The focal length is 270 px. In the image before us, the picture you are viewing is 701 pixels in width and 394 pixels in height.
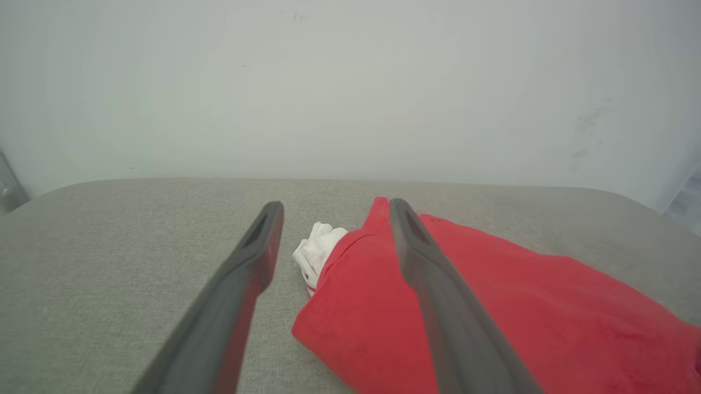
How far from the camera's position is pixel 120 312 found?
214 millimetres

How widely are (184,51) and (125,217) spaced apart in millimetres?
342

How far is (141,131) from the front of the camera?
0.55 metres

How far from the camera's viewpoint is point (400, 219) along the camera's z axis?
9.2 cm

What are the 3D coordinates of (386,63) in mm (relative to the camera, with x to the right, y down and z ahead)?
(76, -257, 548)

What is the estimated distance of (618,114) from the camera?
0.67 m

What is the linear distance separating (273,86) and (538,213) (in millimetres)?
530

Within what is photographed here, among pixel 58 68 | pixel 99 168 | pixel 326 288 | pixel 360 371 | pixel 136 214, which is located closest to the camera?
pixel 360 371

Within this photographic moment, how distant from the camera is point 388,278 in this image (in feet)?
0.70

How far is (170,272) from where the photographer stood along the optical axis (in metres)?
0.25

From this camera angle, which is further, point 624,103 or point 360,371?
point 624,103

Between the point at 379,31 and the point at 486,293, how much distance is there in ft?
1.62

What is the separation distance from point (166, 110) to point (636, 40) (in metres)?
1.07

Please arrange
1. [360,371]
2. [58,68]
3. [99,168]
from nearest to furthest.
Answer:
[360,371]
[58,68]
[99,168]

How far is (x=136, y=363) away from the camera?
18.3cm

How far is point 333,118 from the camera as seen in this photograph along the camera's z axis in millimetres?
588

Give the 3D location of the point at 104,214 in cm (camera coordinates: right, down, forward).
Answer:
(-31.4, 3.4, 33.1)

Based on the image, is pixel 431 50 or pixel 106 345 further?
pixel 431 50

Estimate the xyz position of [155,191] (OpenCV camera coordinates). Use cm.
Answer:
(-28.8, 0.6, 38.8)

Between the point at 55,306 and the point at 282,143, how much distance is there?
0.45 meters

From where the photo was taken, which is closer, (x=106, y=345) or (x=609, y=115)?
(x=106, y=345)

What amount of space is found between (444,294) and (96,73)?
2.338 ft

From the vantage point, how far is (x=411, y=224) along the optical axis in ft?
0.29
